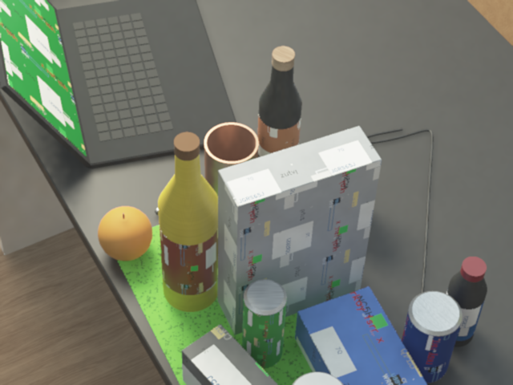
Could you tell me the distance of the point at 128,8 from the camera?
1.945 metres

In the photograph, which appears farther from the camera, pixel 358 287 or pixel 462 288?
pixel 358 287

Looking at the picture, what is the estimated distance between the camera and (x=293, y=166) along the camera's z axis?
4.560 ft

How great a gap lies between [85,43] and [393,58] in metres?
0.495

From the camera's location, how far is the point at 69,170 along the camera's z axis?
1738 millimetres

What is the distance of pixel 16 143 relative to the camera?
2235 millimetres

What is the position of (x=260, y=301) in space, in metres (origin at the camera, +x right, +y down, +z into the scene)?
(0.004, 0.132, 1.437)

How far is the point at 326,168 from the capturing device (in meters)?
1.390

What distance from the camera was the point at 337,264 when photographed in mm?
1536

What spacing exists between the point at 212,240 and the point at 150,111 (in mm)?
380

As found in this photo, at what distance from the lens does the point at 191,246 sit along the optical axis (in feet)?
4.824

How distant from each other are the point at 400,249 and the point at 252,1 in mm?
553

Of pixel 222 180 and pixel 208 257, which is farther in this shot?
pixel 208 257

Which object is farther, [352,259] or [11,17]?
[11,17]

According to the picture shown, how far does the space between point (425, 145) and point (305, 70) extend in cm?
23.6

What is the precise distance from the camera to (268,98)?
1.618 meters

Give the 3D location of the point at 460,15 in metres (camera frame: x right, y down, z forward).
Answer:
(0.341, -0.295, 1.973)
